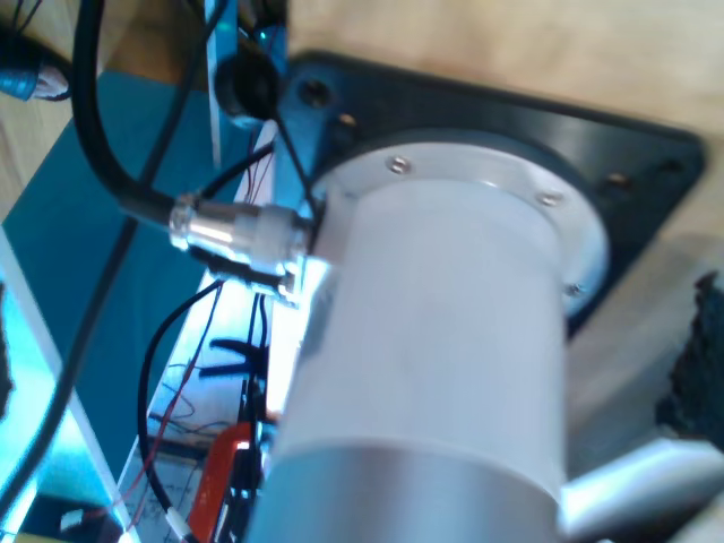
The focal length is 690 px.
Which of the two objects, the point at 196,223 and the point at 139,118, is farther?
the point at 139,118

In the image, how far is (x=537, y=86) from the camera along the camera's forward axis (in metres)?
0.220

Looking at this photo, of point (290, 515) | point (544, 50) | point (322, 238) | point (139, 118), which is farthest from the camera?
point (139, 118)

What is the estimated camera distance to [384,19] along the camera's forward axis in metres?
0.211

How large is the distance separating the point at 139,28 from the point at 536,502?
4.161 feet

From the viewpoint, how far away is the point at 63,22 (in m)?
1.272

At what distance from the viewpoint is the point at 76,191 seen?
1225 millimetres

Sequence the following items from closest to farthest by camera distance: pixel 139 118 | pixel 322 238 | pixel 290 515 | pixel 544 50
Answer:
pixel 290 515
pixel 544 50
pixel 322 238
pixel 139 118

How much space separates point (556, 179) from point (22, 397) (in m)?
0.368

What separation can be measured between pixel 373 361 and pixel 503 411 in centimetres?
3.9

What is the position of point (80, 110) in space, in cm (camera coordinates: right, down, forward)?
(-11.4, -6.8, 28.4)

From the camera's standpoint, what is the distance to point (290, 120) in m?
0.242

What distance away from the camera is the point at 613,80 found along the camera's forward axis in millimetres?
214

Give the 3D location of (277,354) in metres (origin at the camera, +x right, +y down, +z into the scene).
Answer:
(-0.045, 0.043, 0.379)

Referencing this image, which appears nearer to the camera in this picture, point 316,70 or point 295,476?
point 295,476

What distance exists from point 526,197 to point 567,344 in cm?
11.0

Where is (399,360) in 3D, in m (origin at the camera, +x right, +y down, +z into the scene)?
(0.012, 0.024, 0.196)

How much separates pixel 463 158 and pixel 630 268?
94 mm

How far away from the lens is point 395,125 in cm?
23.6

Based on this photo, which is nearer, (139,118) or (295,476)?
(295,476)

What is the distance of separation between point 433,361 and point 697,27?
0.120m

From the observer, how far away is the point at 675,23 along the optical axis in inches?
7.72

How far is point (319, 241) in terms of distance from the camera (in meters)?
0.242
